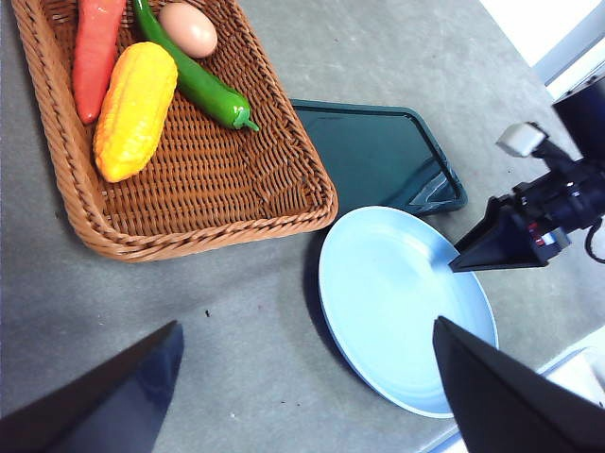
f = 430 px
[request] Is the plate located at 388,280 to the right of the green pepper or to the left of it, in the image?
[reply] right
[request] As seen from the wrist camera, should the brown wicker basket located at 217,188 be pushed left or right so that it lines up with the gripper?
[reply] right
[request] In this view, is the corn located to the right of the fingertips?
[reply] no
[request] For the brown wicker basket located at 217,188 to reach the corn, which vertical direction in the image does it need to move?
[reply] up
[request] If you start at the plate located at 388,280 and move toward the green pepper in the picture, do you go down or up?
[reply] up
